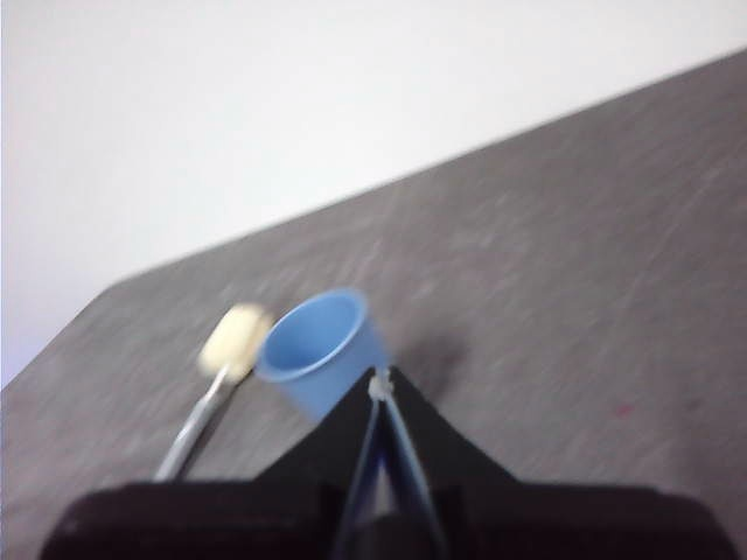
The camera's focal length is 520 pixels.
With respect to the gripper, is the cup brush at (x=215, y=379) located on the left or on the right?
That's left.
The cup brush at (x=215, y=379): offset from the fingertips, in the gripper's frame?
Shift 16.4 centimeters to the left, 20.9 centimeters down and 33.4 centimeters forward.
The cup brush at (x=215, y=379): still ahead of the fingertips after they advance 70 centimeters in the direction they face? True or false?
false
